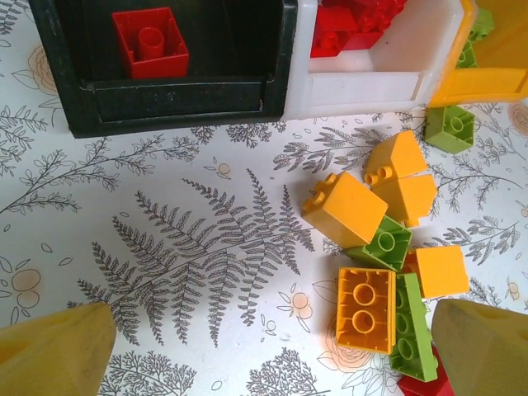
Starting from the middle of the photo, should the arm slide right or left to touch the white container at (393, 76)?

Right.

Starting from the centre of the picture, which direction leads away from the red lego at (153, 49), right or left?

Right.

